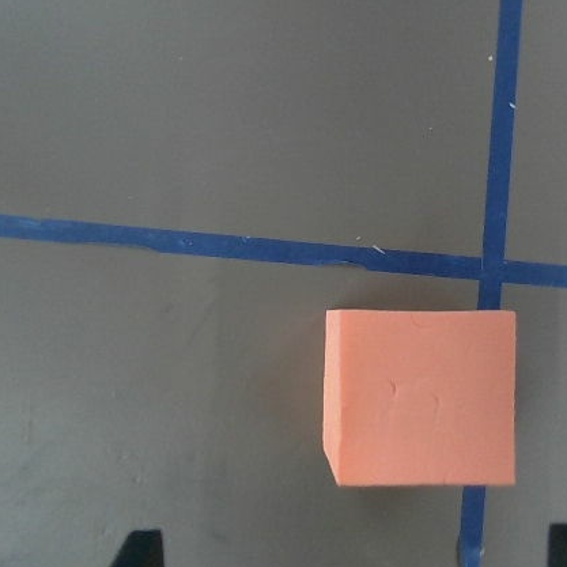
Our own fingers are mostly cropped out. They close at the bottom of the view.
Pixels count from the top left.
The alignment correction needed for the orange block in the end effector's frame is 0.025 m to the right and 0.030 m up.
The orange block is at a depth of 0.210 m.
